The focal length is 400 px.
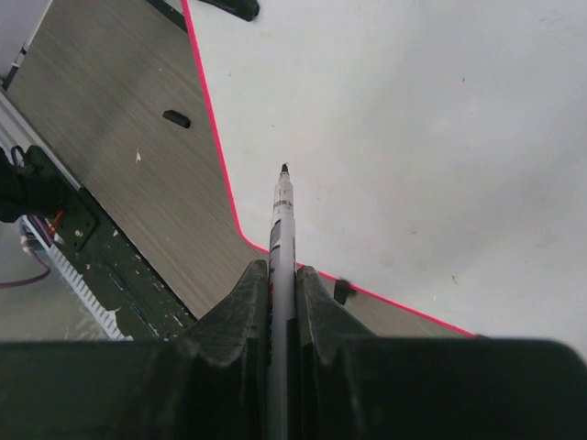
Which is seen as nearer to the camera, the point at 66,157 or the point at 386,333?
the point at 386,333

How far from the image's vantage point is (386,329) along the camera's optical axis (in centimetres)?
43.2

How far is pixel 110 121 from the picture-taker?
0.596 m

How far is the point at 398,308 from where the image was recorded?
0.430m

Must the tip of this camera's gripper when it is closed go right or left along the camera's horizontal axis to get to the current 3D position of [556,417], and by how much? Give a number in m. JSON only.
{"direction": "right", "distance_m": 0.024}

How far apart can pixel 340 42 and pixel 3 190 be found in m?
0.495

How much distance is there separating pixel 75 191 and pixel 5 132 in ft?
0.682

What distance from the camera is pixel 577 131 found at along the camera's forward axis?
210 millimetres

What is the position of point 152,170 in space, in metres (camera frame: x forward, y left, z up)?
(0.563, 0.200, 0.070)

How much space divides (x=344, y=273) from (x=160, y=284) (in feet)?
0.929

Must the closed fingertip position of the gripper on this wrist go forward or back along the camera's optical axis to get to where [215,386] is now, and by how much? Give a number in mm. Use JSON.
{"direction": "back", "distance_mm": 102}

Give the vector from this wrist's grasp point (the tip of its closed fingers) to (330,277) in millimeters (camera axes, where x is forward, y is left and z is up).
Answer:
(266, -42, -40)

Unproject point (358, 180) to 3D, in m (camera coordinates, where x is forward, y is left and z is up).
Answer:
(0.303, -0.049, 0.030)

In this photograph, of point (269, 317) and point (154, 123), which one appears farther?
point (154, 123)

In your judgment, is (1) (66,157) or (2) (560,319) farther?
(1) (66,157)

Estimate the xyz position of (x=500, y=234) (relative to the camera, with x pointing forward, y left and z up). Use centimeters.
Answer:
(27.6, -14.5, -1.0)

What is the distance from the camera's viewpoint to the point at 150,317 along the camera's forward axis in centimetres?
55.5

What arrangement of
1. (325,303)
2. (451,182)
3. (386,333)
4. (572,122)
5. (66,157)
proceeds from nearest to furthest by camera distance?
(325,303) < (572,122) < (451,182) < (386,333) < (66,157)

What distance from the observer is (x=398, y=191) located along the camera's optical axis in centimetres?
29.2

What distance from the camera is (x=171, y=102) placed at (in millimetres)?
552

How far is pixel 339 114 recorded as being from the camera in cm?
27.1

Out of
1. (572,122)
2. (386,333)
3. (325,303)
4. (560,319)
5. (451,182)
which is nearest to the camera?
(325,303)

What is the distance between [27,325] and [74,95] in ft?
1.276

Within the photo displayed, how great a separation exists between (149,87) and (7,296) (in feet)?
1.464

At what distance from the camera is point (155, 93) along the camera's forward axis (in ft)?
1.848

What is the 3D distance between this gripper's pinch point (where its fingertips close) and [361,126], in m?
0.154

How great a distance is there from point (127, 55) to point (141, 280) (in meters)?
0.332
